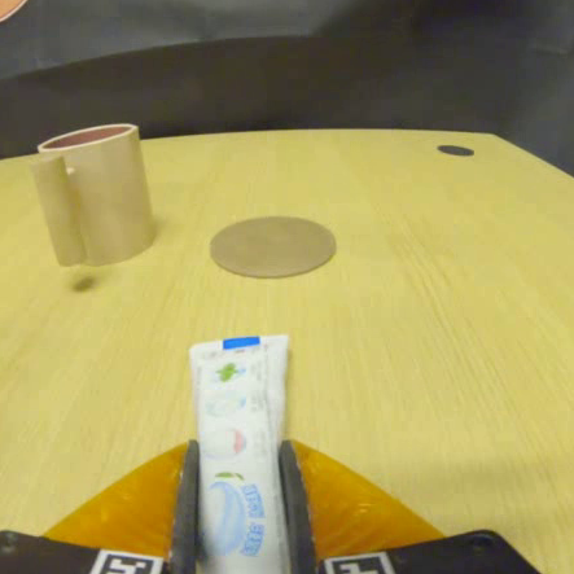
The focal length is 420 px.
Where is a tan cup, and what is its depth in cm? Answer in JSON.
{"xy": [87, 169], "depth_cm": 27.3}
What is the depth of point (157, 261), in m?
0.314
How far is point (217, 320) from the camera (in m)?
0.244
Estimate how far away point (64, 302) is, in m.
0.272
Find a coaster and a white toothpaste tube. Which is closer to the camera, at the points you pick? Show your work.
Coaster: at (272, 246), depth ≈ 31.9 cm
White toothpaste tube: at (242, 451), depth ≈ 12.7 cm
Depths: 12.7 < 31.9
Answer: white toothpaste tube
